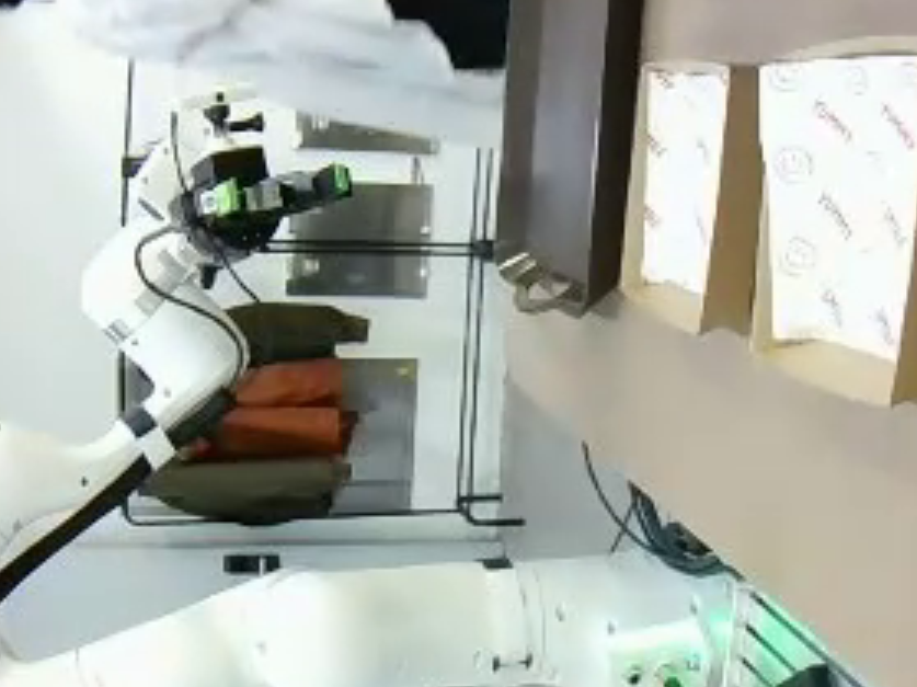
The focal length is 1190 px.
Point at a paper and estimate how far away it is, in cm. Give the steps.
Location: (839, 116)
Edge pixels: (843, 60), (843, 343)
Size in pixels = 343 - 60 = 283 px
Physical size ≈ 12.8 cm
Depth = focal length · physical size / size in pixels = 1190 · 12.8 / 283 = 53.8 cm
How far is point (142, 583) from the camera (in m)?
4.313
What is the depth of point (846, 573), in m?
0.549
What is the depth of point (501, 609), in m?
1.003
